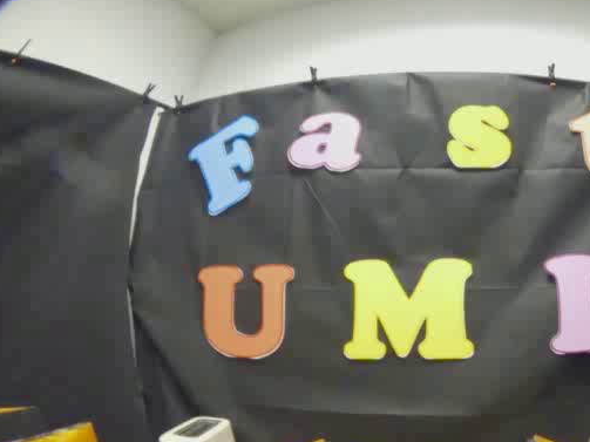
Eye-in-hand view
camera-to-spot at pixel column 451, row 67 distance ... 124.3 centimetres.
depth reading for the spot at pixel column 459, row 230 ... 100.5 centimetres.
straight-line distance the spot at pixel column 519, row 171 to the spot at pixel column 344, row 107 ... 63.4 centimetres.
the spot at pixel column 348, row 185 camera distance ... 115.3 centimetres.
